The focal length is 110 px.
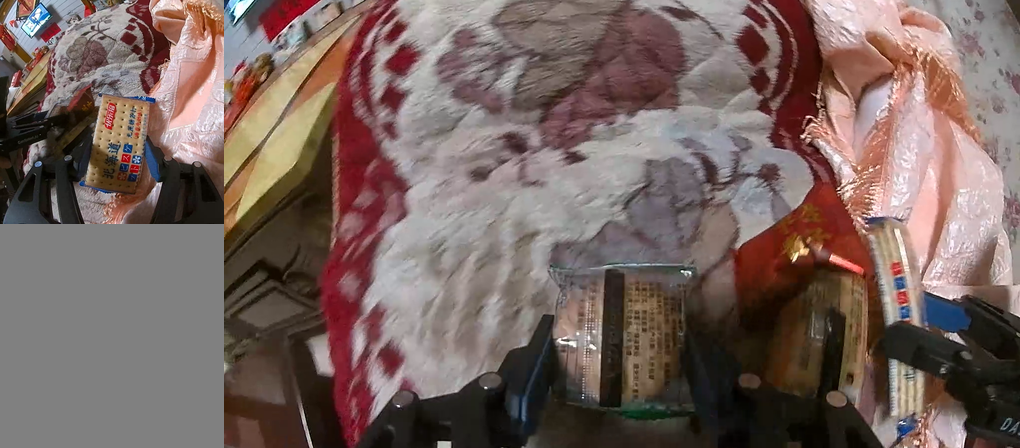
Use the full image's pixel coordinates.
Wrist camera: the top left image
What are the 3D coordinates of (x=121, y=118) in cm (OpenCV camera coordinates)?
(1.0, 0.7, 11.0)

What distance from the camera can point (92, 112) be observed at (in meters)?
0.162

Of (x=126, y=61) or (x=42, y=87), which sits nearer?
(x=126, y=61)

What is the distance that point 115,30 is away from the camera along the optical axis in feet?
0.671

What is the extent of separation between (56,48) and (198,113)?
0.456 meters

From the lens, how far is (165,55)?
0.636ft

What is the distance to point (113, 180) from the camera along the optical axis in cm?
9.1

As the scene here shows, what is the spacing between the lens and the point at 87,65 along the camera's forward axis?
0.270 m

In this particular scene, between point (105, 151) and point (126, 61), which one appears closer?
point (105, 151)

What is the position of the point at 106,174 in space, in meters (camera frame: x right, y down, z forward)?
(-0.007, 0.063, 0.093)

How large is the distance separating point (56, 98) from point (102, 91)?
145 millimetres

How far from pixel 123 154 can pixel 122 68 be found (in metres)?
0.204

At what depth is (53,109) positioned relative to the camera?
20.1 cm

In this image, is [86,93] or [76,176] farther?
[86,93]

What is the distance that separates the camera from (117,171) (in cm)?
9.4

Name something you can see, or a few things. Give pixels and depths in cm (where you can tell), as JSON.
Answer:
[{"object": "blue-edged soda cracker packet", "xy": [118, 143], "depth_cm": 10.3}, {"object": "wall television", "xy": [35, 18]}, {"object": "pink satin cloth", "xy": [205, 86], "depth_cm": 9.1}]

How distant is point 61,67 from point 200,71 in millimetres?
359

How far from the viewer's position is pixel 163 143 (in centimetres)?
10.9
